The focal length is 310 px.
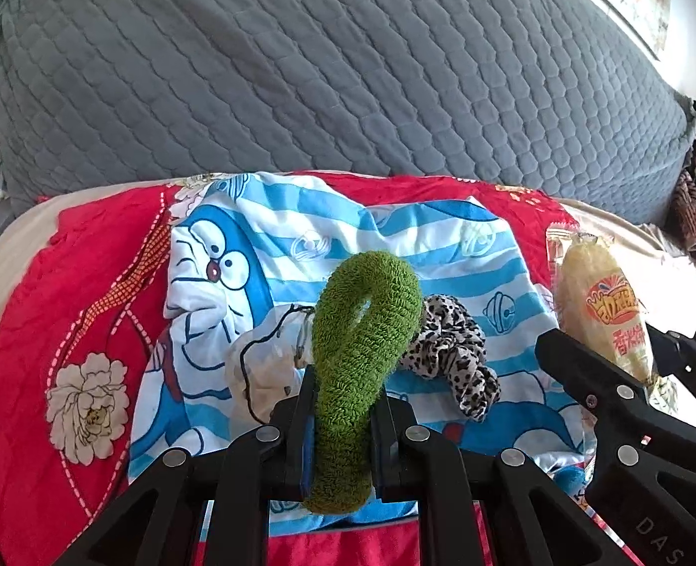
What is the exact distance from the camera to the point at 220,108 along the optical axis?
37.6 cm

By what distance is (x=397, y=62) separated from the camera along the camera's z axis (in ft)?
1.247

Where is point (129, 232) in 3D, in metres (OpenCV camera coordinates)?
(-0.243, -0.059, 0.278)

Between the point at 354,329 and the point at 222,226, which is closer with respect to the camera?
the point at 354,329

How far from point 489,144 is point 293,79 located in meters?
0.362

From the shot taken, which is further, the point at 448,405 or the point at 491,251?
the point at 491,251

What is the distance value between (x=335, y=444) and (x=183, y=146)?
477mm

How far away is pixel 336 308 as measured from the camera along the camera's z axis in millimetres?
107

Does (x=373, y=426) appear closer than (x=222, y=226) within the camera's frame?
Yes

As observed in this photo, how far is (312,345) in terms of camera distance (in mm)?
108

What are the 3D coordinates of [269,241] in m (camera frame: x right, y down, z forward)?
(-0.062, -0.033, 0.238)

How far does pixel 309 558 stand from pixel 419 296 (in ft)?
0.563

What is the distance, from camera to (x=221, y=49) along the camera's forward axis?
317 millimetres

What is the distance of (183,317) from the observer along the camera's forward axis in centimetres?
17.4

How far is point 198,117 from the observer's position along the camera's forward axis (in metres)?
0.374

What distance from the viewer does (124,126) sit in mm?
340

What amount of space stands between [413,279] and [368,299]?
0.059 ft

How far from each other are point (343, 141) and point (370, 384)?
1.440 feet

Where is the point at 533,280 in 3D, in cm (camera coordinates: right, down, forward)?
(21.1, -0.5, 30.6)

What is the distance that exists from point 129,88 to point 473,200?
1.620 feet

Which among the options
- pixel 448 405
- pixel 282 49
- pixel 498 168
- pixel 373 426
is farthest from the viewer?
pixel 498 168

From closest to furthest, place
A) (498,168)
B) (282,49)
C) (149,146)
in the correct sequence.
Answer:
(282,49) → (149,146) → (498,168)

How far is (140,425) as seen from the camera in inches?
5.20
